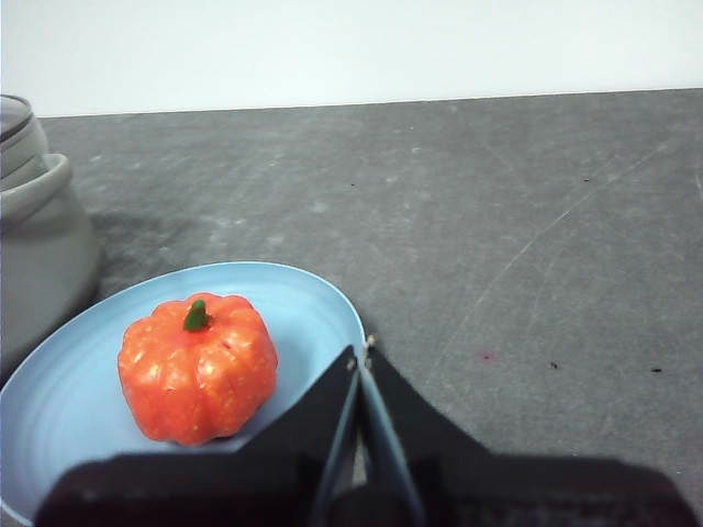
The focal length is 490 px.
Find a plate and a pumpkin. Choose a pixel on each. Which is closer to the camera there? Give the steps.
Plate: pixel (66, 407), depth ≈ 28.5 cm
Pumpkin: pixel (198, 368), depth ≈ 23.1 cm
Depths: 23.1 < 28.5
Closer: pumpkin
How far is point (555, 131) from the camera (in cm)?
56.8
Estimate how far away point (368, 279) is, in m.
0.368
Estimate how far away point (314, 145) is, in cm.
61.5
